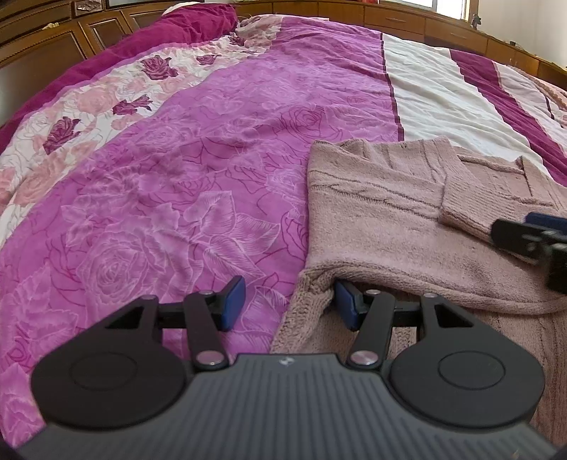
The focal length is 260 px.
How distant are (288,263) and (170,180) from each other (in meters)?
0.155

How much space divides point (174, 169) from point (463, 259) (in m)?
0.280

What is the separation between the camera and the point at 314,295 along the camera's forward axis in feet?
0.470

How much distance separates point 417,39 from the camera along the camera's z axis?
5.419 feet

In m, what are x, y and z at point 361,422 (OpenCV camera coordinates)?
(0.015, 0.040, 0.038)

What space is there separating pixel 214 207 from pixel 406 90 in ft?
1.629

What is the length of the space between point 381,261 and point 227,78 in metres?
0.533

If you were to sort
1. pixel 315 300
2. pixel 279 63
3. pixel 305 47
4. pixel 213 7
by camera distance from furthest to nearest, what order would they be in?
pixel 213 7 → pixel 305 47 → pixel 279 63 → pixel 315 300

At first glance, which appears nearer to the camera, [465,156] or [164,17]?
[465,156]

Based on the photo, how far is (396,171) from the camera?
0.787 feet

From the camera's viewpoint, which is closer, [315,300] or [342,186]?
[315,300]

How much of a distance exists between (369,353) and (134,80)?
70.5cm

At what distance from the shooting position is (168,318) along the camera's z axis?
0.087 metres

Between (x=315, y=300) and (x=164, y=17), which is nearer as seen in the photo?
(x=315, y=300)

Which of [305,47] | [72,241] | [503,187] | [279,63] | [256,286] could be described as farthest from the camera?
[305,47]

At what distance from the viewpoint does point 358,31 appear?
85.9 centimetres

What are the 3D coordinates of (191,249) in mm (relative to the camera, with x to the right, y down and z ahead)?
(-67, 23, 175)

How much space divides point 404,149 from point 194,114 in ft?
1.021

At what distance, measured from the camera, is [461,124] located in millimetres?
350

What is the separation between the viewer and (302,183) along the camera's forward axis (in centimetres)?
24.4

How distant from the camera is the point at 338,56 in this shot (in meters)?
0.661

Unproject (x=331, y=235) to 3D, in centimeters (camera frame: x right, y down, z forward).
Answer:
(3.0, 1.2, 17.8)

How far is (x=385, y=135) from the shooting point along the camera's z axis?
12.71 inches
